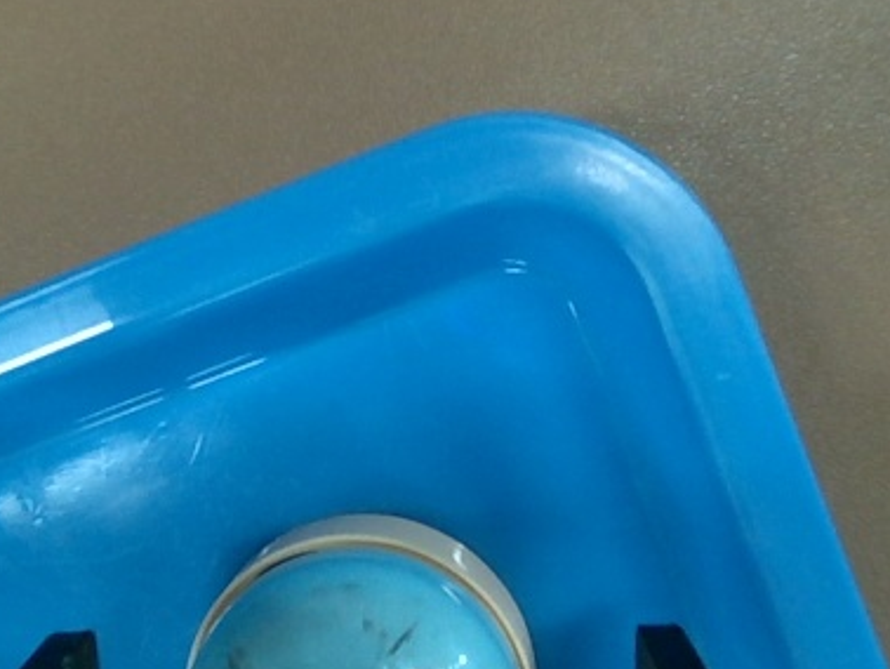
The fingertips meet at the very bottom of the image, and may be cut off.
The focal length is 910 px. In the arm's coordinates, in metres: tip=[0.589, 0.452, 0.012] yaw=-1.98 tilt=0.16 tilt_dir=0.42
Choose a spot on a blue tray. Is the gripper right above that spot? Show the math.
Blue tray: at (481, 333)
Spot straight below the gripper: (367, 644)
Error right in the picture ≈ 0.021 m
Error up in the picture ≈ 0.056 m
Picture right, in the arm's axes = (cos(yaw), sin(yaw)) = (cos(-1.98), sin(-1.98)) = (-0.398, -0.917)
Picture up, in the arm's axes = (-sin(yaw), cos(yaw)) = (0.917, -0.398)
Move = error right × picture right + error up × picture up = 0.021 × (-0.398, -0.917) + 0.056 × (0.917, -0.398) = (0.043, -0.042) m
Goal = tip + move = (0.589, 0.452) + (0.043, -0.042) = (0.632, 0.410) m
Distance to move = √(0.043² + (-0.042)²) = 0.060 m
Lined up (within 0.02 m)? 0.060 ≥ 0.02, so no
